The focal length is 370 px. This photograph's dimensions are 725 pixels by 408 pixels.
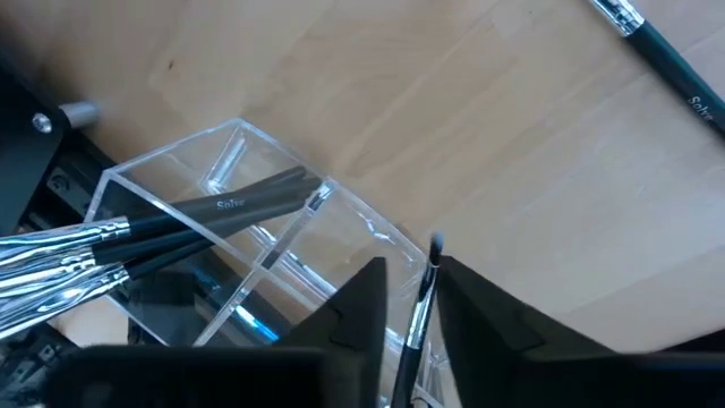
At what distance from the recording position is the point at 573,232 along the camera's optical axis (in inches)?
6.60

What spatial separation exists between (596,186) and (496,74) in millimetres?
65

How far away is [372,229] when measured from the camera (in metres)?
0.19

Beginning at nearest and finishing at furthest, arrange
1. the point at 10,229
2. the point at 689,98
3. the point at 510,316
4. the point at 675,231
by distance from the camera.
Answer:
the point at 510,316 → the point at 689,98 → the point at 675,231 → the point at 10,229

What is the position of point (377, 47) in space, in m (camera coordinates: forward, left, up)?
(0.152, -0.005, 0.067)

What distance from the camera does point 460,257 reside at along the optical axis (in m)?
0.19

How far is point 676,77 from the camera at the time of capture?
13.0 centimetres

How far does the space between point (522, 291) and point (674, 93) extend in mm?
106

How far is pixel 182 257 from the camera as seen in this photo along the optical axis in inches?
5.83

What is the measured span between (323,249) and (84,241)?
10.8 cm

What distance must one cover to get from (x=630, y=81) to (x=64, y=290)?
21.8 centimetres

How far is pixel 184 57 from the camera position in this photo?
0.566ft

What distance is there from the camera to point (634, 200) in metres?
0.15

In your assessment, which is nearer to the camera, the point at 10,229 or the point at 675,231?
the point at 675,231

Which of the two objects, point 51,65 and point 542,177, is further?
point 51,65

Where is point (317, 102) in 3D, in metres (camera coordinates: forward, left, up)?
(0.168, 0.022, 0.048)

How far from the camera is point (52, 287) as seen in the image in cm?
12.3
